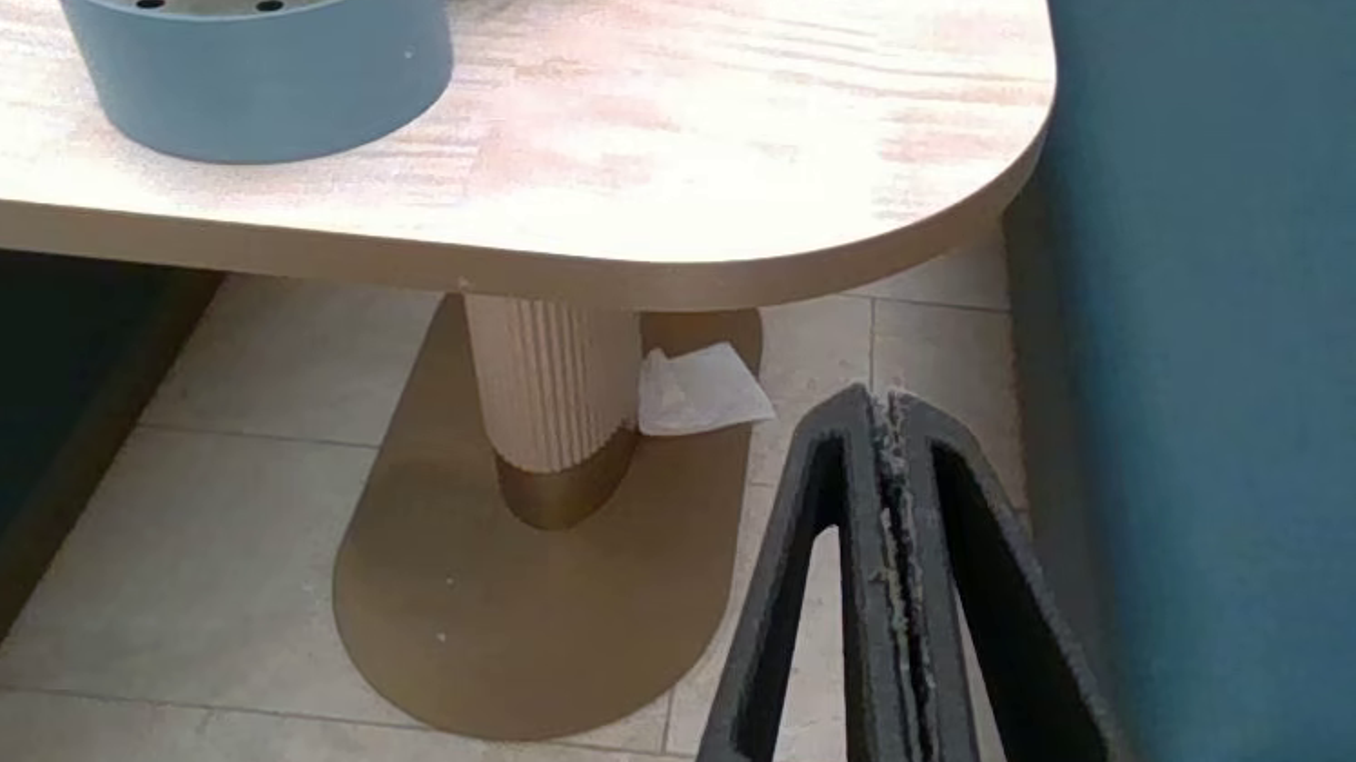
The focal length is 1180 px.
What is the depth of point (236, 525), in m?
1.148
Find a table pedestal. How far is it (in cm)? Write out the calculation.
Pixel: (520, 626)
Opposite edges: (364, 495), (735, 538)
Size in pixels = √((735 − 364)² + (538 − 495)²) = 373 px
Physical size ≈ 37.7 cm
Distance from the camera = focal length × physical size / size in pixels = 1180 × 37.7 / 373 = 119.3 cm
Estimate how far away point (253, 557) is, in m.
1.124
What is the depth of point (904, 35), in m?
0.454
